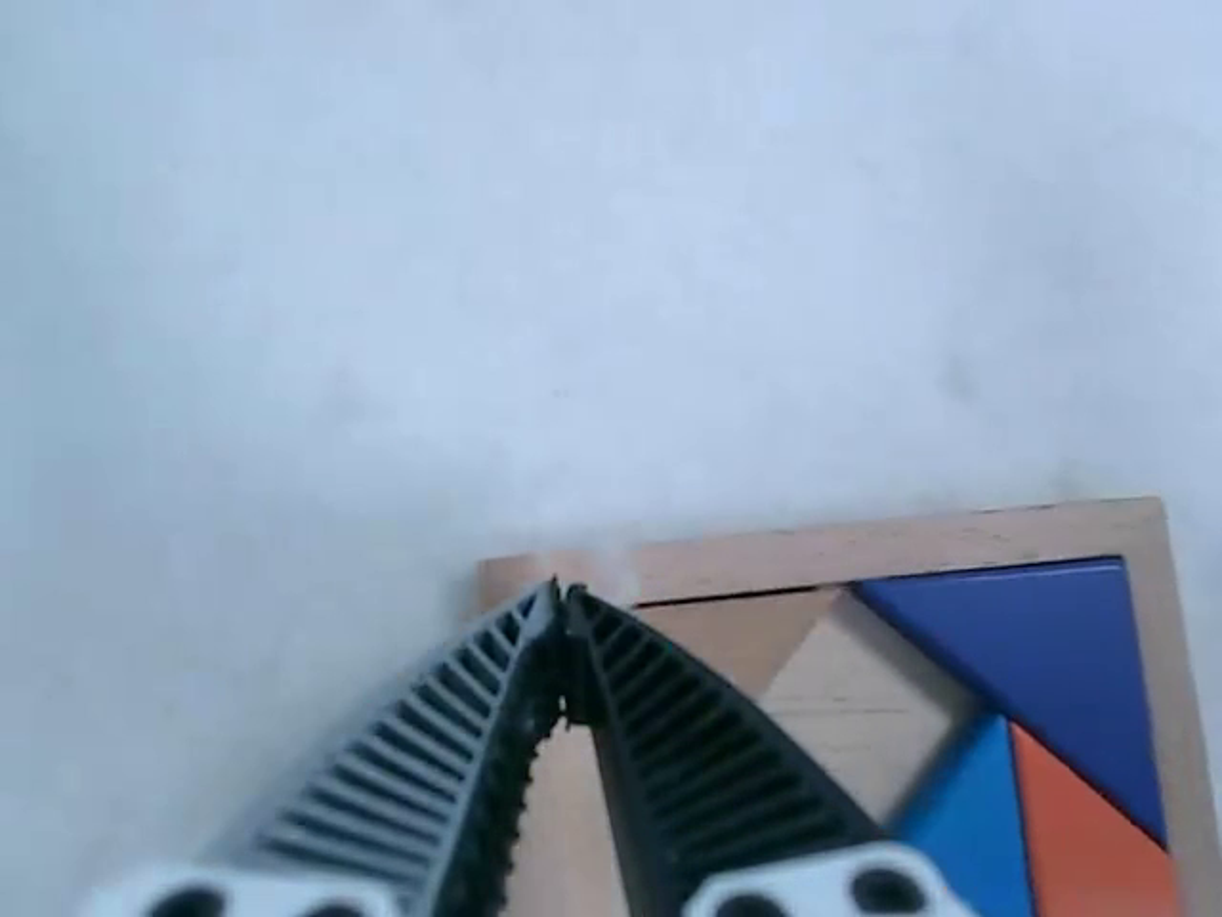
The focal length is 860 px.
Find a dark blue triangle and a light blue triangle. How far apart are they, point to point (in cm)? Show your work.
Dark blue triangle: pixel (1041, 639), depth ≈ 14.7 cm
Light blue triangle: pixel (961, 820), depth ≈ 14.1 cm
Gap in the image plane ≈ 3.2 cm
Depth gap = 14.7 - 14.1 = 0.6 cm
Straight-line distance = √(gap in the image plane² + depth gap²) = √(3.2² + 0.6²) = 3.3 cm
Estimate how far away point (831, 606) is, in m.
0.151
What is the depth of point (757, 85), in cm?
17.0
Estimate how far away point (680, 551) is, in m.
0.145
